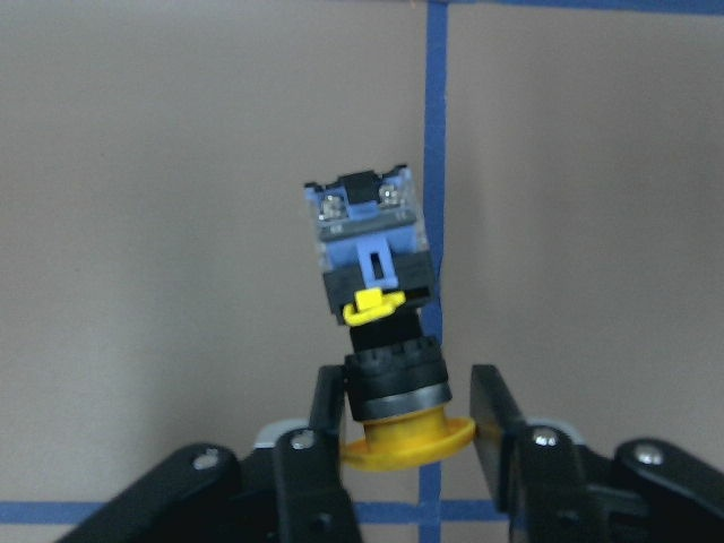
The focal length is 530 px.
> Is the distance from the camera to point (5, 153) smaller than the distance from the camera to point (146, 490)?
No.
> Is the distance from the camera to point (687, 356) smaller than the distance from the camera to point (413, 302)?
No.
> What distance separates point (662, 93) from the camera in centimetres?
24.9
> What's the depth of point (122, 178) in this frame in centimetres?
23.7
